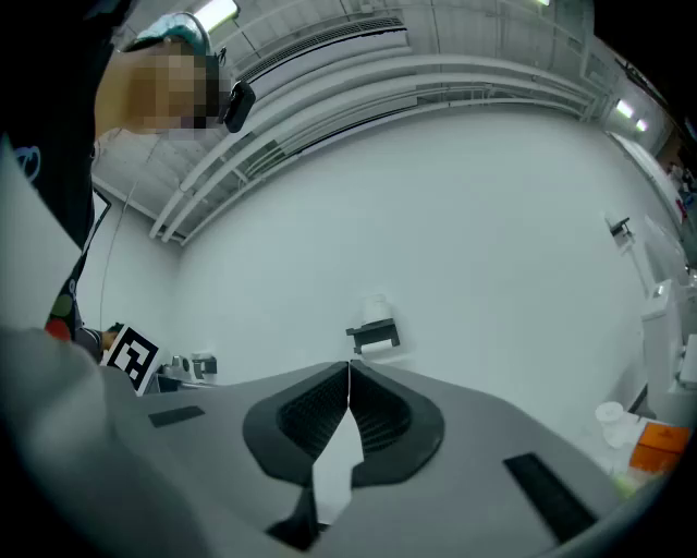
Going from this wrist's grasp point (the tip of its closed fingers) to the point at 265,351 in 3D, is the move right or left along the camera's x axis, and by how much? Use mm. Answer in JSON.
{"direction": "left", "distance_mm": 403}

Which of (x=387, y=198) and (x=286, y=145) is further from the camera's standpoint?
(x=286, y=145)

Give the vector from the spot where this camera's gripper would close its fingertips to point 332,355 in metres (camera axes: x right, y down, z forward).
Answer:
(-0.058, 0.262, 0.513)

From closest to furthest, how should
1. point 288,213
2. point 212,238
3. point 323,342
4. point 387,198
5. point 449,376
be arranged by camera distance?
point 449,376 → point 323,342 → point 387,198 → point 288,213 → point 212,238

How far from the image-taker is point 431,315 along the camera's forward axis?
54.9cm

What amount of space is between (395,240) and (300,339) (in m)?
0.605

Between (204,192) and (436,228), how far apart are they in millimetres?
1878

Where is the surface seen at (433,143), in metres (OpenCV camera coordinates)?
(0.536, -0.845, 0.801)

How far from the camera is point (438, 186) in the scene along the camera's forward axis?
27.60 inches

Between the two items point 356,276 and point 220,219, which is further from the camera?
point 220,219

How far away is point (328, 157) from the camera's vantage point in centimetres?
110.3

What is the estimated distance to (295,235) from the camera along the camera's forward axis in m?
0.908

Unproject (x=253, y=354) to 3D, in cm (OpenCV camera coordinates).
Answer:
(-49.1, 39.8, 73.0)

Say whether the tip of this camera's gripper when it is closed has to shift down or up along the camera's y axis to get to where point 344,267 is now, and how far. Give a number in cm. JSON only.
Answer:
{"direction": "up", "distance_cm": 9.6}

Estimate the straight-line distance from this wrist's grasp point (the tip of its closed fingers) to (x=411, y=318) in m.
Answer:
0.530

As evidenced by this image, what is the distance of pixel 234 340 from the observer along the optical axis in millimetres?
799

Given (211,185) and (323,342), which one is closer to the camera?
(323,342)

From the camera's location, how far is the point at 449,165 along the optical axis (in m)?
0.715

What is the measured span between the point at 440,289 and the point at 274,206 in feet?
3.831

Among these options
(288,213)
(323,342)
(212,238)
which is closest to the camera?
(323,342)

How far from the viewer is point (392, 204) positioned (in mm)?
761

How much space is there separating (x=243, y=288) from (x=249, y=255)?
0.226 metres

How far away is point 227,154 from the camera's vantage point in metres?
1.003

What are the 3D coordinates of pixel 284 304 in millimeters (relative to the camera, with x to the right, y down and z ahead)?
(-315, 135, 770)

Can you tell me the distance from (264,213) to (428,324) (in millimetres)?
1257

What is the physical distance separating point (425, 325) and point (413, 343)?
79mm

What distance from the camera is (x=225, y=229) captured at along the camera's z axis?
4.057 feet
